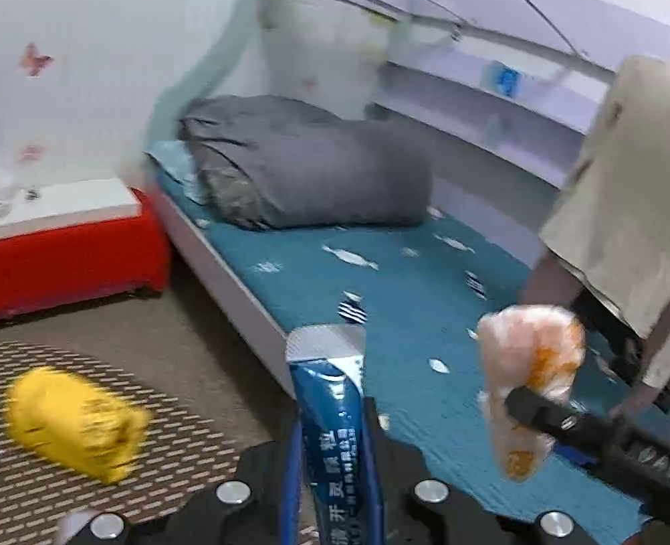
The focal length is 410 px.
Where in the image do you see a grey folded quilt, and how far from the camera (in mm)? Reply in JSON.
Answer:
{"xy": [303, 169], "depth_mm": 1256}

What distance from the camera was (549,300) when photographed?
94.7cm

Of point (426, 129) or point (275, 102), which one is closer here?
point (275, 102)

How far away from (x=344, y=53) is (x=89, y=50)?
1168mm

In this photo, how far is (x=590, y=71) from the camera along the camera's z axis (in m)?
1.280

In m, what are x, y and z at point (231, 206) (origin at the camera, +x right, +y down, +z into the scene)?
(-0.298, -0.194, 1.160)

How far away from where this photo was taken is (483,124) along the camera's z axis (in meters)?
1.651

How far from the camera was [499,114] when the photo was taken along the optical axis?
5.188 feet

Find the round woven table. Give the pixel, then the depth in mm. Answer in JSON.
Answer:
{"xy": [183, 464], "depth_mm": 256}

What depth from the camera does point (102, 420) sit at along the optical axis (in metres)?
0.218

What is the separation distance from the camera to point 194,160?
137.4 centimetres

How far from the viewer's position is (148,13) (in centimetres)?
118.4

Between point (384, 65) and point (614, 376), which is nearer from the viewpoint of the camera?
point (614, 376)

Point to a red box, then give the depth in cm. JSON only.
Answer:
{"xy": [56, 263], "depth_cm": 112.4}

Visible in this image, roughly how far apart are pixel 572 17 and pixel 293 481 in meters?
1.875

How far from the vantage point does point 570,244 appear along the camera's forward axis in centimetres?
80.5

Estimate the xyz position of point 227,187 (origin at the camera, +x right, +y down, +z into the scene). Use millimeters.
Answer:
(-313, -252, 1158)

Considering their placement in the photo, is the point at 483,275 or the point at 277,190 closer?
the point at 277,190

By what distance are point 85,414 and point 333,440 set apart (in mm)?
200

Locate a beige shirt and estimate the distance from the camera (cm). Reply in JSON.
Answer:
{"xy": [664, 196], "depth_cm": 61.4}

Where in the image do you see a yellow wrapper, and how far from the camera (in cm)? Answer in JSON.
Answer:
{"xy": [73, 424], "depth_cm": 21.0}

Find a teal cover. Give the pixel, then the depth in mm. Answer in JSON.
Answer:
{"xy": [390, 296], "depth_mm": 1111}

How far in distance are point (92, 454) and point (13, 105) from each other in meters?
1.468
